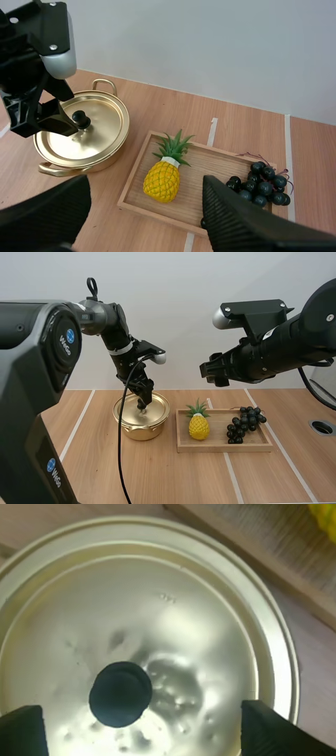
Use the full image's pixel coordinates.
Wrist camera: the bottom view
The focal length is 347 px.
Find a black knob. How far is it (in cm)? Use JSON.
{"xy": [120, 692], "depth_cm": 14.1}
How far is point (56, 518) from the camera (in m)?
0.234
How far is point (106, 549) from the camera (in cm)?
16.6
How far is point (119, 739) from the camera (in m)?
0.164
